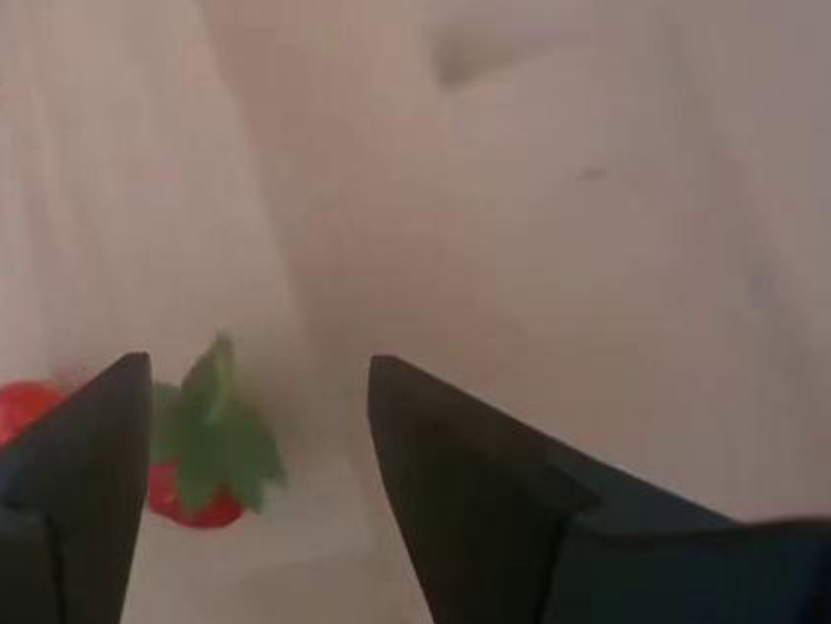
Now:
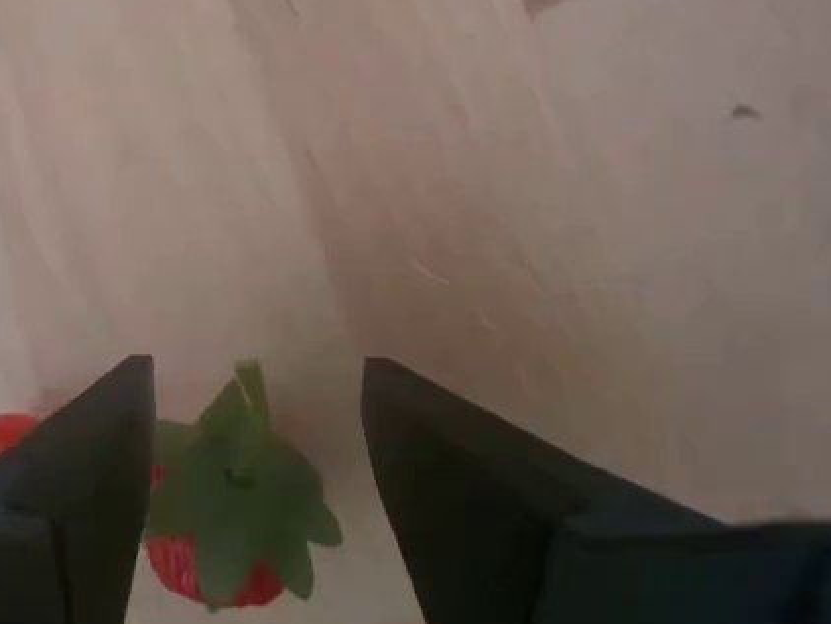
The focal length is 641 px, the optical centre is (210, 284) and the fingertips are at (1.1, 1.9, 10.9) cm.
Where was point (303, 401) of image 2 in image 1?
[269, 386]
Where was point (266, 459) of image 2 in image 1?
[231, 415]
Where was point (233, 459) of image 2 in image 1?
[207, 412]
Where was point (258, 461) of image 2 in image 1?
[226, 416]
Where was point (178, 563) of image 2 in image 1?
[162, 485]
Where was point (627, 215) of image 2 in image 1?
[509, 246]
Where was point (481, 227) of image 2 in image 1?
[404, 247]
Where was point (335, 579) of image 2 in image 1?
[286, 511]
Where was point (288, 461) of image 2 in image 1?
[248, 418]
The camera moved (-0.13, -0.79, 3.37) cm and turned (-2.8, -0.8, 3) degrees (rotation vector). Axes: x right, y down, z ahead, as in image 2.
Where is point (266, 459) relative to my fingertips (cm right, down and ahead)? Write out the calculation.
Match in image 1: (231, 415)
Lens distortion: small
Corrected for the turn = (231, 415) rotated by (2.8, 0.8, -3) degrees = (246, 381)
Disparity in y = 381 − 459 = -78 px
Pixels from centre = 381 − 284 = 97 px
Depth = (focal length × move down − pixels from centre × move ahead) / disparity = (641 × (-0.79) − 97 × 3.37) / (-78) = (-506.39 − 326.89) / (-78) = -833.28 / (-78) = 10.7 cm
Right of the camera = (x − centre x) × depth / focal length = (266 − 210) × 10.7 / 641 = 0.9 cm
Down from the camera = (y − centre y) × depth / focal length = (459 − 284) × 10.7 / 641 = 2.9 cm
Offset = (right, down, depth) − fingertips = (0.9, 2.9, 10.7) − (1.1, 1.9, 10.9) = (-0.2, 1.0, -0.2) cm
Between the fingers? yes
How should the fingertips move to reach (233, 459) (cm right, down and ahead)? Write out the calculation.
Match in image 1: (207, 412)
Lens distortion: small
Corrected for the turn = (207, 412) rotated by (2.8, 0.8, -3) degrees = (222, 379)
Disparity in y = 379 − 459 = -80 px
Pixels from centre = 379 − 284 = 95 px
Depth = (focal length × move down − pixels from centre × move ahead) / disparity = (641 × (-0.79) − 95 × 3.37) / (-80) = (-506.39 − 320.15) / (-80) = -826.54 / (-80) = 10.3 cm
Right of the camera = (x − centre x) × depth / focal length = (233 − 210) × 10.3 / 641 = 0.4 cm
Down from the camera = (y − centre y) × depth / focal length = (459 − 284) × 10.3 / 641 = 2.8 cm
Offset = (right, down, depth) − fingertips = (0.4, 2.8, 10.3) − (1.1, 1.9, 10.9) = (-0.7, 0.9, -0.6) cm
Between the fingers? yes
